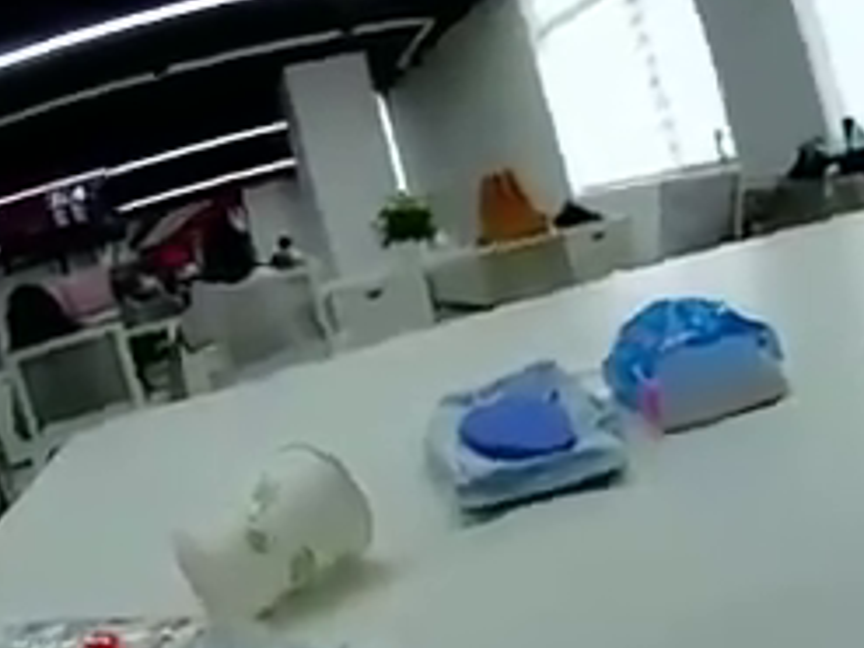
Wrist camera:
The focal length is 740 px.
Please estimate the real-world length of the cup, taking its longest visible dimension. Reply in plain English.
99 mm end to end.
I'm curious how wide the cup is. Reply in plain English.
Approximately 59 mm.
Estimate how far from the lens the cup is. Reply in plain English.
Roughly 367 mm from the viewpoint.
